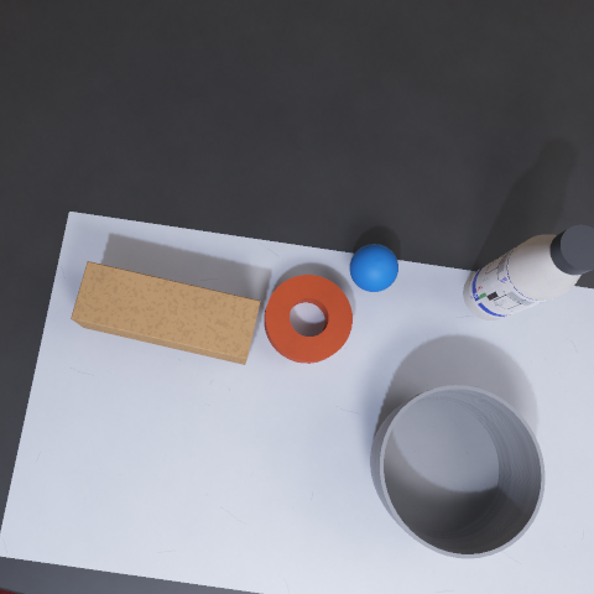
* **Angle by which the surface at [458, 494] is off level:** 0°
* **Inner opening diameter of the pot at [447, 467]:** 4.5 inches
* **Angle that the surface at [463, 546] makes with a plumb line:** 5°
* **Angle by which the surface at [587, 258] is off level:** 0°
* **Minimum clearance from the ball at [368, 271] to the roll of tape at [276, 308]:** 0.5 inches
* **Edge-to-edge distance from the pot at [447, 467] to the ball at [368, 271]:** 3.5 inches
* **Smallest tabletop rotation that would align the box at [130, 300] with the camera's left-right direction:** 12°
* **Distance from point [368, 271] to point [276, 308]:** 3.1 inches
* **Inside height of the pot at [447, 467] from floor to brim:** 2.2 inches
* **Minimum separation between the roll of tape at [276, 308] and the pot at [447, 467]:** 2.5 inches
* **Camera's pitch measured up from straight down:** 14°
